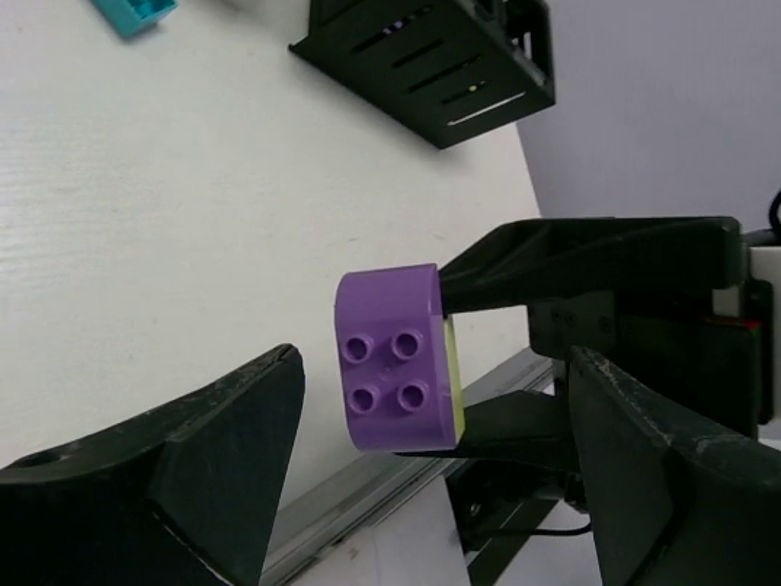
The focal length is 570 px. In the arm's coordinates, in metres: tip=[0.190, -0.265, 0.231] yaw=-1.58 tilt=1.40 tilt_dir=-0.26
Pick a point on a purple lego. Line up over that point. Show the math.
Purple lego: at (390, 355)
Going straight down, the gripper lands at: (62, 427)
Gap right in the image ≈ 0.016 m
Gap up in the image ≈ 0.009 m
Image right, in the arm's axes = (cos(yaw), sin(yaw)) = (cos(-1.58), sin(-1.58)) = (-0.009, -1.000)
Image up, in the arm's axes = (-sin(yaw), cos(yaw)) = (1.000, -0.009)
Move = gap right × image right + gap up × image up = 0.016 × (-0.009, -1.000) + 0.009 × (1.000, -0.009) = (0.009, -0.016) m
New position = tip + move = (0.190, -0.265) + (0.009, -0.016) = (0.199, -0.281) m
Length of the move = √(0.009² + (-0.016)²) = 0.018 m
Lined up before the move (within 0.02 m)? 0.018 < 0.02, so yes
